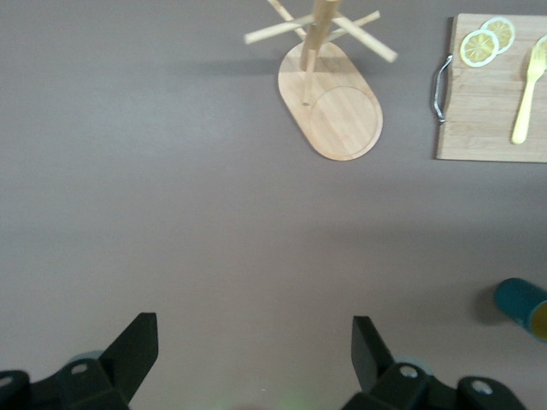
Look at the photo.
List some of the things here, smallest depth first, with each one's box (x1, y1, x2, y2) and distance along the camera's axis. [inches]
- lemon slice: [480, 17, 515, 54]; 21.4 in
- lemon slice: [460, 29, 499, 67]; 21.6 in
- yellow fork: [511, 45, 546, 144]; 21.8 in
- wooden cutting board: [437, 14, 547, 162]; 22.5 in
- wooden mug rack: [244, 0, 397, 161]; 22.7 in
- teal cup: [494, 278, 547, 342]; 23.2 in

